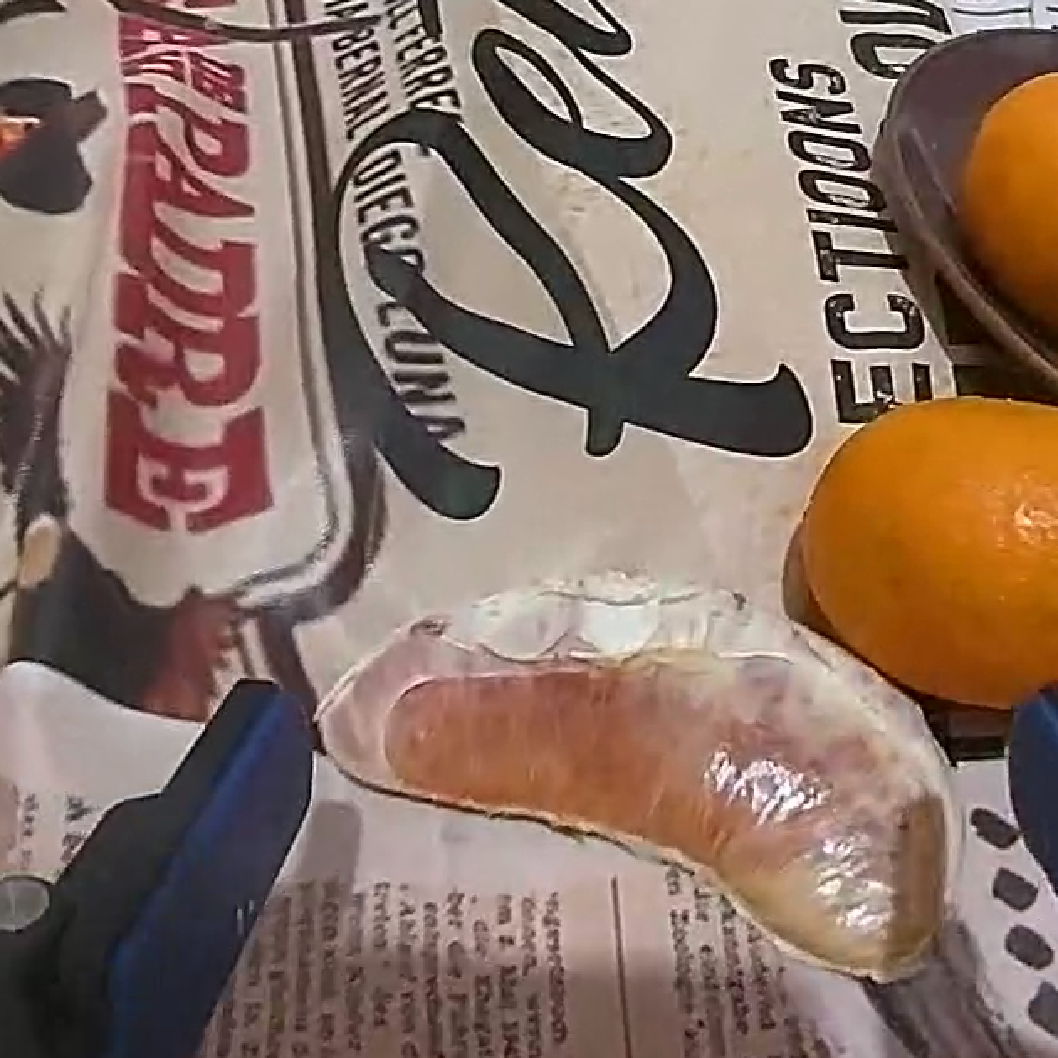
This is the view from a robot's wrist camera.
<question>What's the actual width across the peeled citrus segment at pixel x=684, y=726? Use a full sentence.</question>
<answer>The estimated width of the peeled citrus segment at pixel x=684, y=726 is 44 mm.</answer>
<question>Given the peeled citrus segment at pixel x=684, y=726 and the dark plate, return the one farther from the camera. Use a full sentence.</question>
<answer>Comparing the peeled citrus segment at pixel x=684, y=726 with the dark plate, the object at greater depth is the dark plate.</answer>
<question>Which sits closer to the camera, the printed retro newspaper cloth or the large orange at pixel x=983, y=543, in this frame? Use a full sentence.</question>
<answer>The nearer to the camera, of the printed retro newspaper cloth and the large orange at pixel x=983, y=543, is the large orange.</answer>
